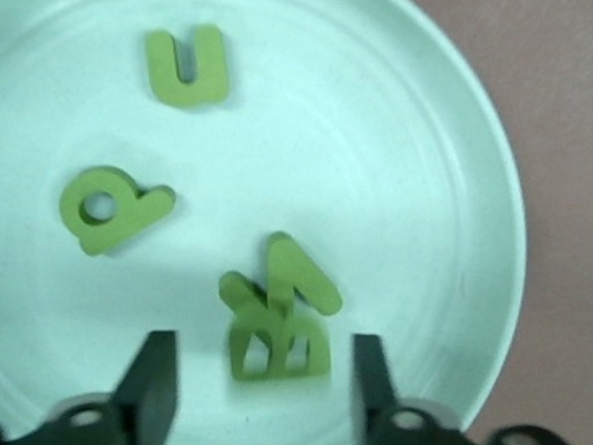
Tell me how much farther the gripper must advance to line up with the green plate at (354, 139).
That'd be 4.0 cm.
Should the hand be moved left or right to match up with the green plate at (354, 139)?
Easy: right.
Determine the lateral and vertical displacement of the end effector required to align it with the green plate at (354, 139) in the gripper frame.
Move 2.6 cm right and 6.1 cm up.
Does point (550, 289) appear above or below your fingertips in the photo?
In the photo, point (550, 289) is above the fingertips.
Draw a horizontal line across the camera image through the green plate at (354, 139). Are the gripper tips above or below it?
The gripper tips appear below the green plate at (354, 139) in the camera image.
